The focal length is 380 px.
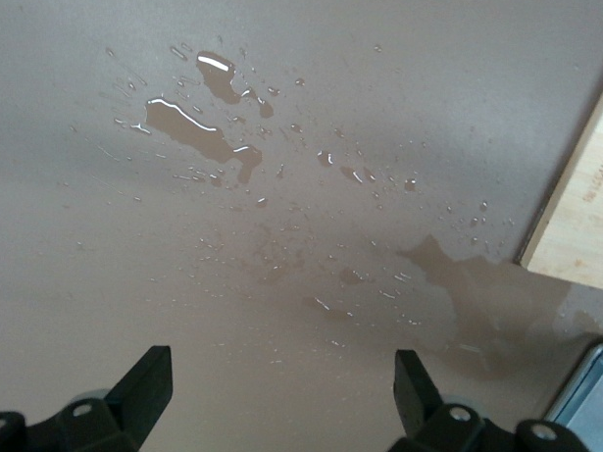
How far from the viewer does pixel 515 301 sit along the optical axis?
42.1 cm

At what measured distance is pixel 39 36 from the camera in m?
0.336

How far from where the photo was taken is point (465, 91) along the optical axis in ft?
1.139

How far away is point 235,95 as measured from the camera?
35.1 centimetres

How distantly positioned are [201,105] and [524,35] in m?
0.297

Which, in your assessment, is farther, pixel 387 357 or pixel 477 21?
pixel 387 357

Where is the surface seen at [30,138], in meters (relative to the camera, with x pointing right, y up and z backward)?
(-0.260, 0.084, -0.366)

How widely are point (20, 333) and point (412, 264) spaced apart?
0.453 meters

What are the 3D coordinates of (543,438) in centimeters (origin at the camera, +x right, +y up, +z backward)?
(5.9, -5.2, -9.1)

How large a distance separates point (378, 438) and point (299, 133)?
40.1cm

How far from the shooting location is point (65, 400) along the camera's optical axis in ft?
1.551

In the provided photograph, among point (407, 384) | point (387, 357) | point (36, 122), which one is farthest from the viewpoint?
point (387, 357)

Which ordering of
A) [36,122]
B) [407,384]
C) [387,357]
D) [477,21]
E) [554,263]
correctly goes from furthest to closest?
1. [387,357]
2. [554,263]
3. [36,122]
4. [477,21]
5. [407,384]

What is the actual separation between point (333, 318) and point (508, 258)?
201 mm

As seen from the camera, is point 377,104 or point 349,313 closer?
point 377,104

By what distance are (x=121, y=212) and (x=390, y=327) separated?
319 millimetres

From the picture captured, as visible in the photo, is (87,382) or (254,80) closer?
(254,80)

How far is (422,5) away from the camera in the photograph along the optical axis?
0.325m

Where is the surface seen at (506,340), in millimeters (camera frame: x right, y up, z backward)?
(241, -135, -439)

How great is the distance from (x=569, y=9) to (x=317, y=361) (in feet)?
1.404

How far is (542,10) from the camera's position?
1.064ft

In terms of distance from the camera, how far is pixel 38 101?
0.355 metres

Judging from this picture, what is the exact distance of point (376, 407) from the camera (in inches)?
18.64
